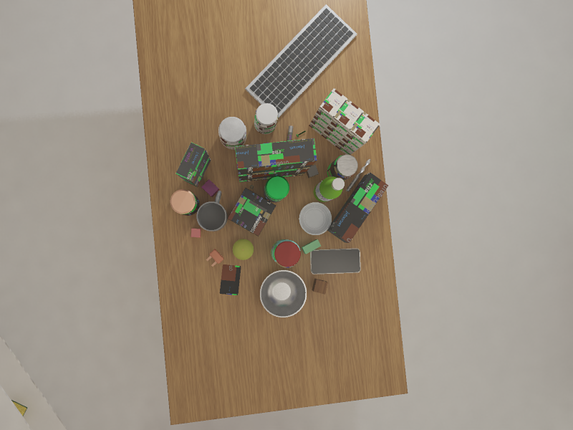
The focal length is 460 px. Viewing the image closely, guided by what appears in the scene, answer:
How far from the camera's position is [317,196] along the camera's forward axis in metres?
1.336

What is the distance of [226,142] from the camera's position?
1.286 metres

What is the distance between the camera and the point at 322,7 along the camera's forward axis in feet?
4.613

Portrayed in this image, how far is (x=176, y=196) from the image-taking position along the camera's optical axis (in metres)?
1.226

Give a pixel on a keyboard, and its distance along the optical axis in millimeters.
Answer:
[301, 60], 1380 millimeters

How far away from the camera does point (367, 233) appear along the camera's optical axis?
1391 millimetres

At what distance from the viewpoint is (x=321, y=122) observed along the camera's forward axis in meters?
1.280

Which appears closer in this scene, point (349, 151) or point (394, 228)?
point (349, 151)

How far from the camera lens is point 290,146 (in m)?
1.097

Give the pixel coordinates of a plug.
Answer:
(215, 256)

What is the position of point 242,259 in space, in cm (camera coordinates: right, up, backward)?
(-12.6, -12.8, -132.1)

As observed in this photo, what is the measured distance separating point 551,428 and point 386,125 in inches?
60.00

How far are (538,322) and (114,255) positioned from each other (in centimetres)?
186.9

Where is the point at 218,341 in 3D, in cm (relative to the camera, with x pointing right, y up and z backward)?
(-19.6, -36.6, -134.1)

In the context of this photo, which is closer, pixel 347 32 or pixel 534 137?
pixel 347 32

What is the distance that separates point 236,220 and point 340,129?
387 mm

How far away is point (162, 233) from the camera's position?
1339 mm

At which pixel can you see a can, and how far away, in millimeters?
(276, 188), 1250 millimeters

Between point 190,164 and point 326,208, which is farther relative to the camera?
point 326,208

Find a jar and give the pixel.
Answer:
[286,253]

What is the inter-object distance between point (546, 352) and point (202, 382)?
1.582 meters
